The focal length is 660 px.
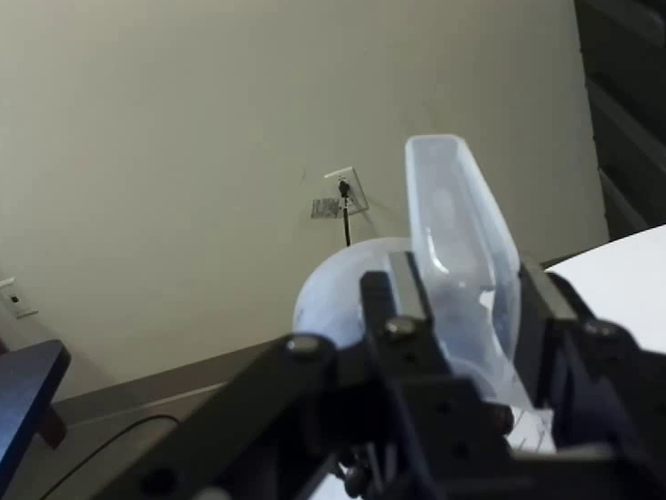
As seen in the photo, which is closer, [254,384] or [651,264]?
[254,384]

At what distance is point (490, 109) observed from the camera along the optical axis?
1.38m

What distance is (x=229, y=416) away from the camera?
102 millimetres

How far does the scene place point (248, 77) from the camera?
135.5 cm

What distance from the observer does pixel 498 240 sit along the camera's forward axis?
16.7cm

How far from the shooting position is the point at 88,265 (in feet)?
5.42

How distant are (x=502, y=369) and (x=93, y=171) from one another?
1.48 meters

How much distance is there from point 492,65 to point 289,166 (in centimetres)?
48.5

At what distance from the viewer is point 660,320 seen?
0.51 m

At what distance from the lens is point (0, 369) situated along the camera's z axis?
540 mm

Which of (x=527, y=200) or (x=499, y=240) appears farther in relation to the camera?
(x=527, y=200)

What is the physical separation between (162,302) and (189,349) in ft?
0.55

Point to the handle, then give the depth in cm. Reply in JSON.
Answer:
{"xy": [449, 203], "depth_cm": 18.9}

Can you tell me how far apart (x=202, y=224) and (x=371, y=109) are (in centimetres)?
49.1

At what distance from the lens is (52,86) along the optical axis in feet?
4.55

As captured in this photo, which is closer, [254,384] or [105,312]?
[254,384]

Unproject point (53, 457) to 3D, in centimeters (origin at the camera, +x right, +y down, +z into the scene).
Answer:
(-77.9, 57.9, 188.1)

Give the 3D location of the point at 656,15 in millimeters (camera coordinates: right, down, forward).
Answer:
(403, -292, 813)
